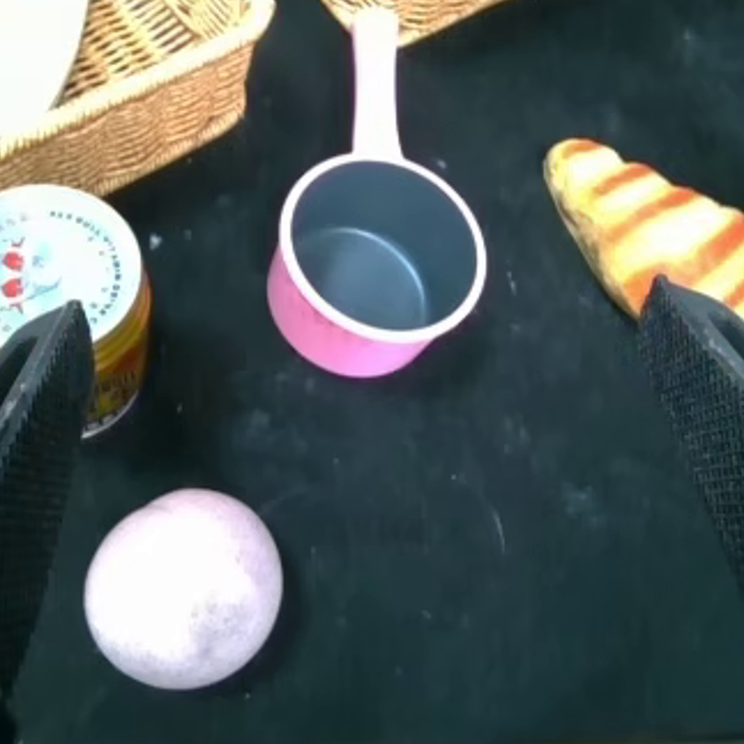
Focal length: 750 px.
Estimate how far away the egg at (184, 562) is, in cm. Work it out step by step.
Real size ≈ 6.4 cm
Opposite edges: (184, 491), (184, 687)
Size in pixels = 687 − 491 = 196 px
Distance from the camera = focal length × real size ÷ size in pixels = 750 × 6.4 ÷ 196 = 24.5 cm
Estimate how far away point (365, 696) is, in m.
0.288
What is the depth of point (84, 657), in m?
0.272
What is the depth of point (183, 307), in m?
0.334
